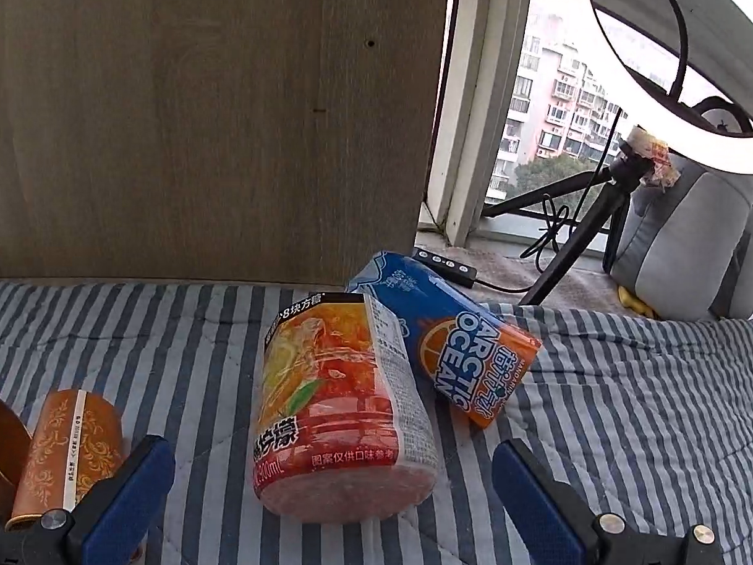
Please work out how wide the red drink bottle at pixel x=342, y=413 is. 7.3 cm, roughly.
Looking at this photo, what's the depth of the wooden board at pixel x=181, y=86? The camera is 23.0 cm from the wooden board at pixel x=181, y=86.
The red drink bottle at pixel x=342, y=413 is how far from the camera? It's 14.7 cm away.
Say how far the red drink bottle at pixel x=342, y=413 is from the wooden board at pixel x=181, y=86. Looks like 26.0 cm.
